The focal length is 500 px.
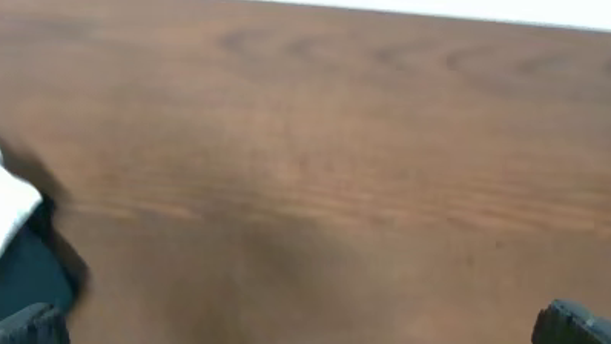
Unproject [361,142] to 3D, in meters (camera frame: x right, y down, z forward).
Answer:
(0.062, -0.034, 0.554)

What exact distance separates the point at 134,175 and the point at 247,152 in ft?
0.381

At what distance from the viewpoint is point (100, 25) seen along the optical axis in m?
0.610

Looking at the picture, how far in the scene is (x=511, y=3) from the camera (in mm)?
695

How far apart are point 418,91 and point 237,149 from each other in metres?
0.240

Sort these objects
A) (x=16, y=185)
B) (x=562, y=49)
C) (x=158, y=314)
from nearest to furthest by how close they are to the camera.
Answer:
(x=16, y=185)
(x=158, y=314)
(x=562, y=49)

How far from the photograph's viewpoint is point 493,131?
0.589 metres

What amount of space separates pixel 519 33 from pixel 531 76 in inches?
3.46

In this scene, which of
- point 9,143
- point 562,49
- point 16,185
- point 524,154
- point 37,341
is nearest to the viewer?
point 37,341

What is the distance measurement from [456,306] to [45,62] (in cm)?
51.3

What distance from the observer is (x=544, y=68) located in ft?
2.188

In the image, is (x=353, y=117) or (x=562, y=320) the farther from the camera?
(x=353, y=117)

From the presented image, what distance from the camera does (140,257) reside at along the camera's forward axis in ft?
1.460

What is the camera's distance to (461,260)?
484 millimetres

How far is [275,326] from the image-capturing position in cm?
42.5

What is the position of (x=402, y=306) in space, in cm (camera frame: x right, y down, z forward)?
(8.7, 11.9, 44.9)

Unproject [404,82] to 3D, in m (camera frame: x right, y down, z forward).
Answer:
(0.123, -0.112, 0.617)

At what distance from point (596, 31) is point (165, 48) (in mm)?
621

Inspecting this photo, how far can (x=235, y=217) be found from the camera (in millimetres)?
480

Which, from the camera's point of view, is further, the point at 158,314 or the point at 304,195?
the point at 304,195

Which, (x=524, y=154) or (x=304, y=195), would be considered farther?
(x=524, y=154)

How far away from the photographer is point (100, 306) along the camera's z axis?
1.364 ft

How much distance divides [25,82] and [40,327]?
1.778ft
